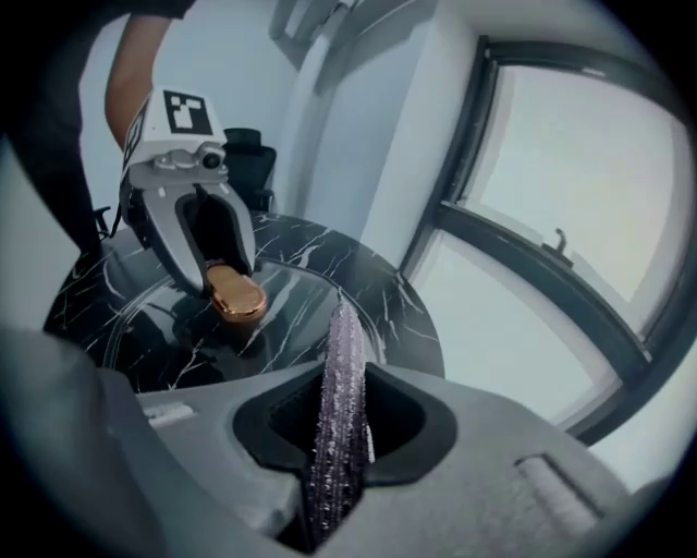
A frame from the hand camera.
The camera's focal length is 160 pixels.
- Please tell me the depth of the knob near (237, 295) as seen from the camera. I need it in millimeters. Answer in a sentence.
- From where the picture was taken, the knob near (237, 295) is about 109 millimeters away.
- depth from camera for the spot at pixel (328, 148)
I need it in millimeters. Answer in a sentence.
- The spot at pixel (328, 148) lies at roughly 736 millimeters from the camera.
- Work out which of the spot at pixel (303, 270) and the spot at pixel (428, 350) is closer to the camera. Answer in a sentence.
- Of the spot at pixel (303, 270) and the spot at pixel (428, 350), nearest the camera position is the spot at pixel (428, 350).
- Find out if the spot at pixel (389, 186) is farther than 780 millimeters from the camera
Write 1 for yes and 0 for no.
- 0
- Report the depth value at the spot at pixel (241, 265). I need it in millimeters. Answer in a sentence.
- Relative to the camera, the spot at pixel (241, 265) sits at a depth of 138 millimeters.
- Given the spot at pixel (462, 240) and the spot at pixel (425, 324), return the one farther from the camera. Answer in a sentence.
- Between the spot at pixel (462, 240) and the spot at pixel (425, 324), the one lying at greater depth is the spot at pixel (462, 240).
- What distance separates the spot at pixel (328, 148) from the knob near (237, 295)? I need it in millimeters. Answer in a sentence.
- The spot at pixel (328, 148) and the knob near (237, 295) are 942 millimeters apart.
- What's the as-the-crow-flies distance from the spot at pixel (462, 240) to the spot at pixel (303, 270)? I need it in millimeters. Answer in a sentence.
- Measured point to point, the spot at pixel (462, 240) and the spot at pixel (303, 270) are 564 millimeters apart.
